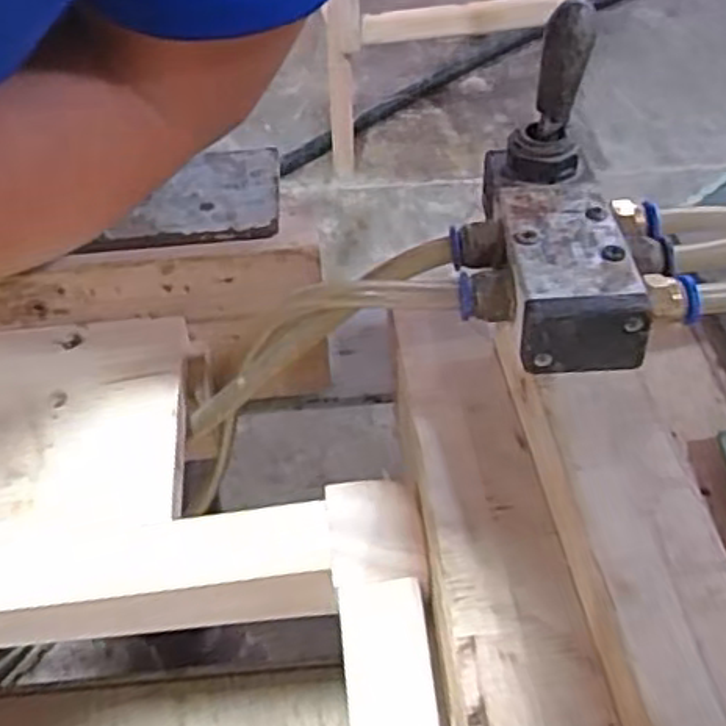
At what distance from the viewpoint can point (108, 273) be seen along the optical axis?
0.39 m

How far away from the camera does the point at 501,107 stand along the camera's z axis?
1823 millimetres

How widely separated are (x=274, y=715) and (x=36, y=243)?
1.655ft

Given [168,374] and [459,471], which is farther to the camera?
[168,374]

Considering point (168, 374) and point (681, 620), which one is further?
point (168, 374)

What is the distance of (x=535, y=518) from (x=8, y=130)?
211 mm

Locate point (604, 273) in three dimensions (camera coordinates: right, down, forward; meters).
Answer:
(0.079, -0.030, 0.292)

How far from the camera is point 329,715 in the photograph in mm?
701

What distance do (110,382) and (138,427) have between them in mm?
31

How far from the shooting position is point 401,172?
5.587 ft

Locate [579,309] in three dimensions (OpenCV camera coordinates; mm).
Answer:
(69, -18, 285)

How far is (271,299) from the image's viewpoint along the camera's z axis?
418 millimetres

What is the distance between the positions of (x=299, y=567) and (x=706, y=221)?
0.24 metres

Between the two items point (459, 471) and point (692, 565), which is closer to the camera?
point (692, 565)

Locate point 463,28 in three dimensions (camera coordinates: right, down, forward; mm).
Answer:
(184, -607, 1563)

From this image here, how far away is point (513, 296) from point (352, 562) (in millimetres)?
107

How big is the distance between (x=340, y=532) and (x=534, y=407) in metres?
0.08

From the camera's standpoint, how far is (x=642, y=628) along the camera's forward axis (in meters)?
0.24

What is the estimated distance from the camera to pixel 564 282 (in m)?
0.29

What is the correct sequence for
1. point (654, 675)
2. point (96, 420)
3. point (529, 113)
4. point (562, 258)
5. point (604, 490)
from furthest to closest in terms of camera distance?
1. point (529, 113)
2. point (96, 420)
3. point (562, 258)
4. point (604, 490)
5. point (654, 675)

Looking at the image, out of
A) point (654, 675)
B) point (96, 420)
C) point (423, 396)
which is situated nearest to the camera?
point (654, 675)

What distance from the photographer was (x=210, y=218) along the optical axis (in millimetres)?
400

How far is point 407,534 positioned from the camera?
12.78 inches
